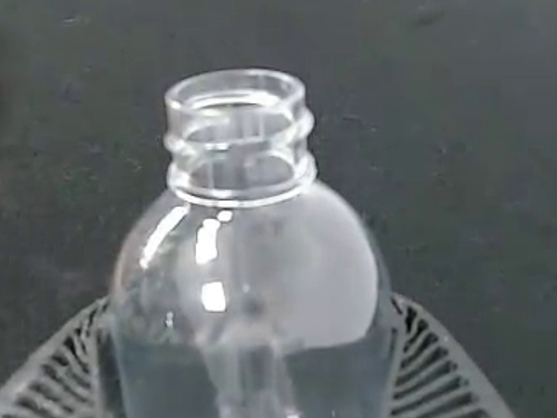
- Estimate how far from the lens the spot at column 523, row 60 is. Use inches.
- 15 in
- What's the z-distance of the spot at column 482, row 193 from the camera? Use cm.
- 31 cm
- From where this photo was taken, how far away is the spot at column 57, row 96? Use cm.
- 33 cm
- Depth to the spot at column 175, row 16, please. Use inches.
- 15 in
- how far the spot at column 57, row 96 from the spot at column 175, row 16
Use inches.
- 3 in
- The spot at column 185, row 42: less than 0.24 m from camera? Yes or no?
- No
